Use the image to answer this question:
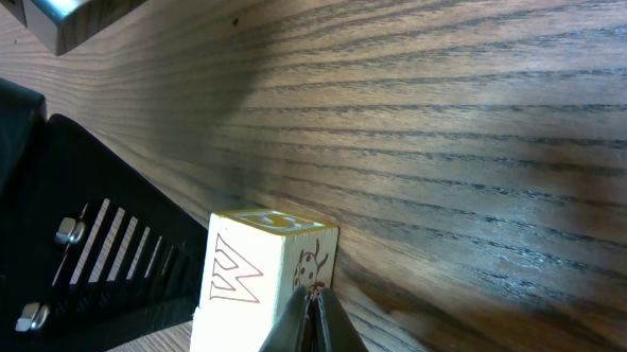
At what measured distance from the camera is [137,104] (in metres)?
0.193

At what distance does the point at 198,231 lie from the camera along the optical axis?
11.1 cm

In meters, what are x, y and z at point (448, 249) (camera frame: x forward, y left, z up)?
(0.091, -0.036, -0.019)

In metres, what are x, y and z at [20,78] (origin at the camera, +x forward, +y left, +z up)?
(0.332, 0.286, 0.095)

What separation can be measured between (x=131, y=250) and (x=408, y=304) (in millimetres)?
81

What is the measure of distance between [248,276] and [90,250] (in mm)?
44

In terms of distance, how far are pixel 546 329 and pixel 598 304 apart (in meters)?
0.012

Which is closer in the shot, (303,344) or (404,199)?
(303,344)

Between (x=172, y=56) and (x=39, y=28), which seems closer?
(x=39, y=28)

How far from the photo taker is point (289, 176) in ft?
0.408

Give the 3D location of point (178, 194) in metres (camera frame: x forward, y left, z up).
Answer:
(0.165, 0.065, -0.009)

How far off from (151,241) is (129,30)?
0.522 ft

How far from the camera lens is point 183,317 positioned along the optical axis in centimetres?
11.0

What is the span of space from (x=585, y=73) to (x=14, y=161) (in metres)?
0.116

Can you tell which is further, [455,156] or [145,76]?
[145,76]

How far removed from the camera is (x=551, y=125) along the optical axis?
0.257 feet

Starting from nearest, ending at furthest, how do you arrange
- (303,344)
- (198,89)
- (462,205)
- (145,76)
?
(303,344)
(462,205)
(198,89)
(145,76)

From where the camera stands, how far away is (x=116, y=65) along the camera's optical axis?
0.211 metres

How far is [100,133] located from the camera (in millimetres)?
221

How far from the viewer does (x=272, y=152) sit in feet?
0.426

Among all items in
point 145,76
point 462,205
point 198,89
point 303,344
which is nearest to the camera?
point 303,344

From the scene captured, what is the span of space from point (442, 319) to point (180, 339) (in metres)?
0.125

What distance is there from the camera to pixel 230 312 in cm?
9.5
